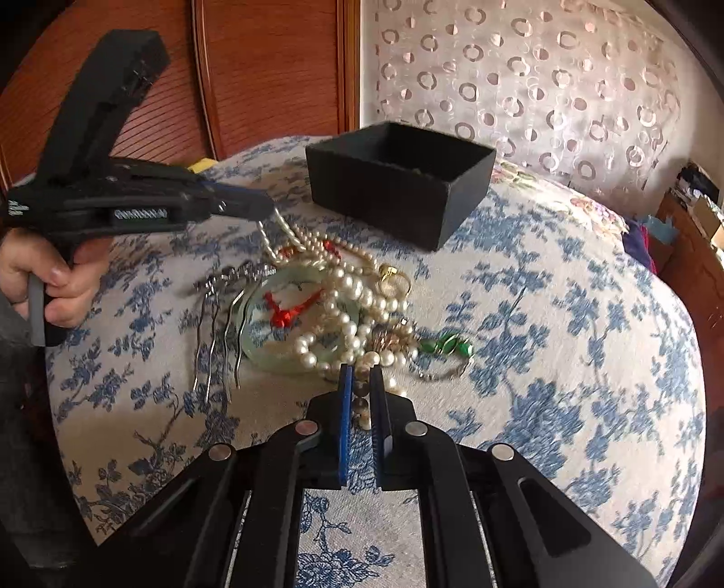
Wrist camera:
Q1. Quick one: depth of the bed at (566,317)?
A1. The bed at (566,317) sits about 15.8 cm away.

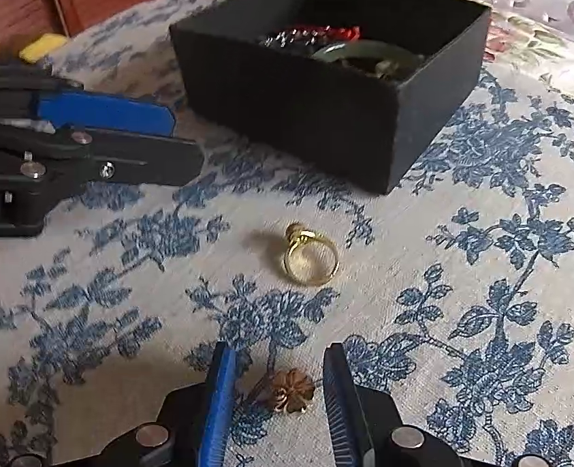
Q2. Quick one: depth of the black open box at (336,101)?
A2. The black open box at (336,101) sits about 15.8 cm away.

